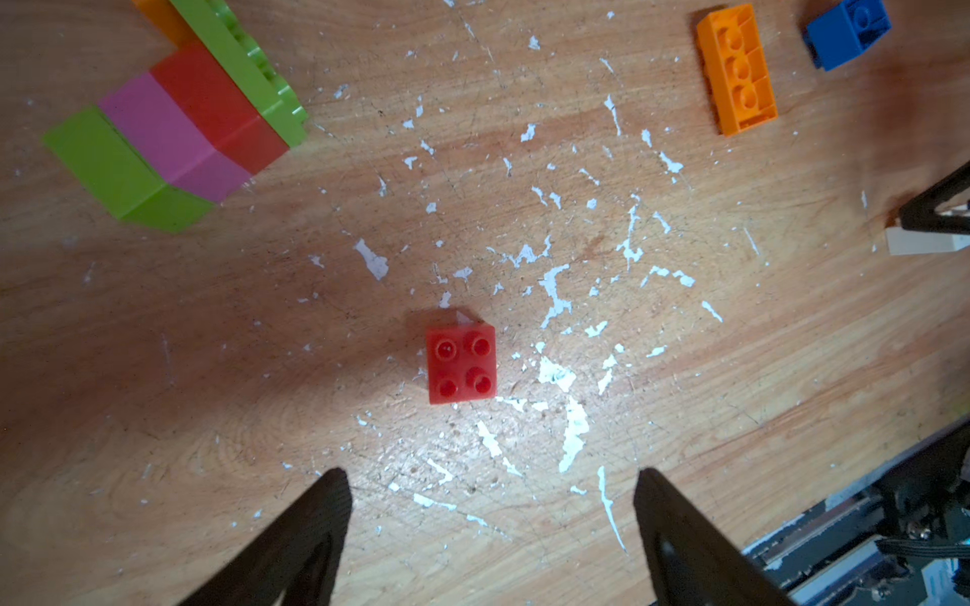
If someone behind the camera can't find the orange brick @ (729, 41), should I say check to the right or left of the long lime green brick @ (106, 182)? right
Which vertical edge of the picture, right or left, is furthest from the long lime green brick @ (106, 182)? right
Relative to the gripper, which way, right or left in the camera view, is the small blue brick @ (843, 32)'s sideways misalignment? right
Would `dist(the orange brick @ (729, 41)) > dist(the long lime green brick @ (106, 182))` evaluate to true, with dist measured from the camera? yes
